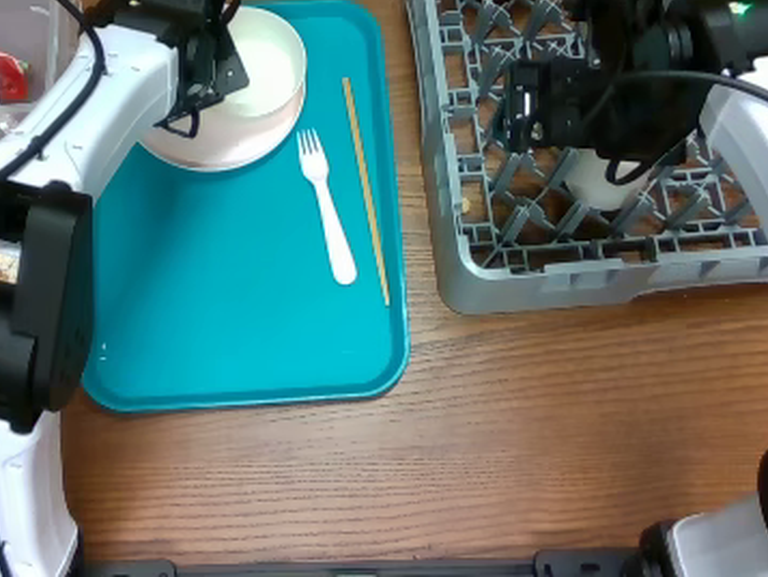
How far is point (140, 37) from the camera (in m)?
0.640
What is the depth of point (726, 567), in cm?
61.1
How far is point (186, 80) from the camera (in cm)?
68.6
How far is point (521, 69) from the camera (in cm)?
71.6
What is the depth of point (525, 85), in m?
0.715
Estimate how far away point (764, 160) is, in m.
0.499
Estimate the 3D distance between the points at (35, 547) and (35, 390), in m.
0.179
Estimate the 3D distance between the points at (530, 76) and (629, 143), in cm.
8.5
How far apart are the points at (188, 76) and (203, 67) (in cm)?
1.7
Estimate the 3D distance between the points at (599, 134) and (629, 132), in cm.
2.7
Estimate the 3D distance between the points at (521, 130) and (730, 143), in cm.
20.3
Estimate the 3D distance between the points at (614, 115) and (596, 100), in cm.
1.9
